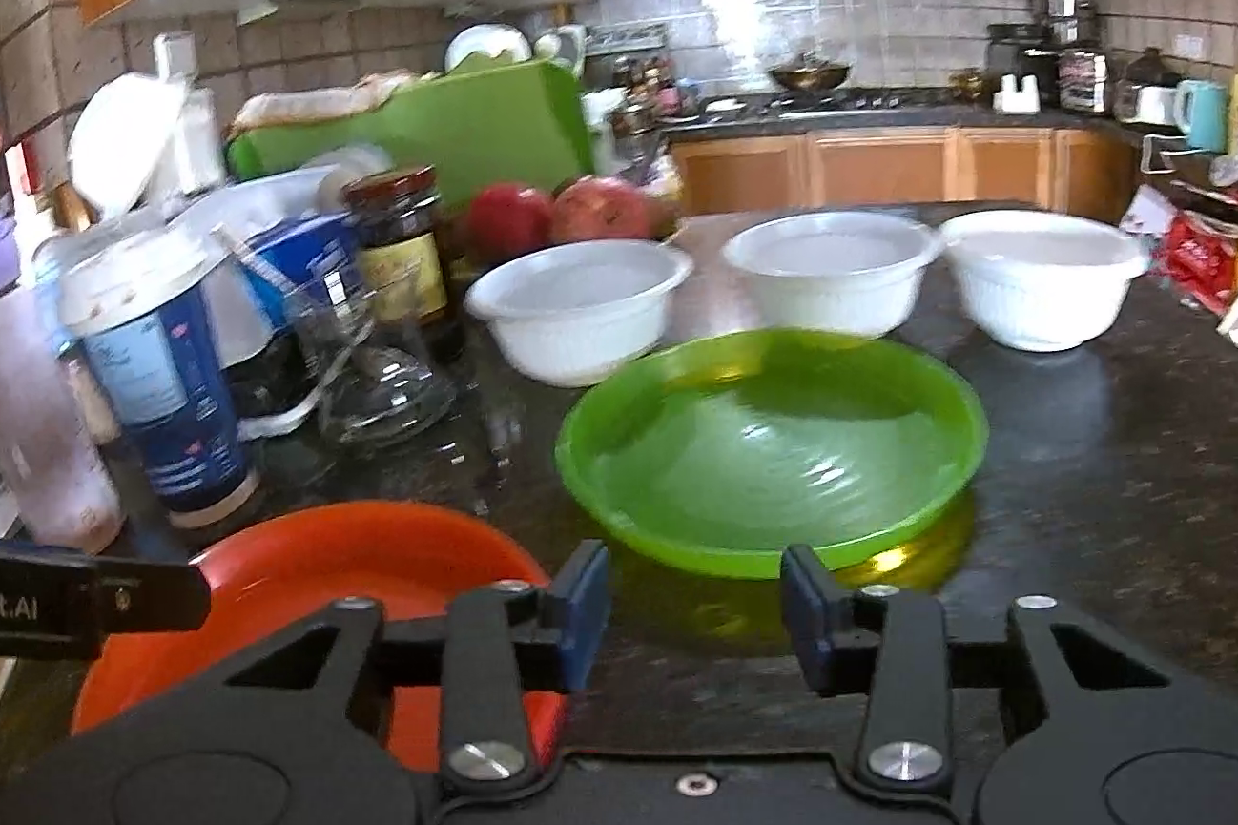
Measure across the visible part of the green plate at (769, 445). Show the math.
True size ≈ 18.3 cm
Opposite edges: (564, 483), (986, 422)
Size in the image = √((986 − 564)² + (483 − 422)²) = 426 px
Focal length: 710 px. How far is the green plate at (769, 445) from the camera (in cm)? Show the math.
Distance = focal length × true size / size in the image = 710 × 18.3 / 426 = 30.5 cm
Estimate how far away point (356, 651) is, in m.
0.073
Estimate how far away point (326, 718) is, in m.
0.058
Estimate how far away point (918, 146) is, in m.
2.492
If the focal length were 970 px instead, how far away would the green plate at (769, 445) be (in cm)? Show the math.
Distance = focal length × true size / size in the image = 970 × 18.3 / 426 = 41.7 cm
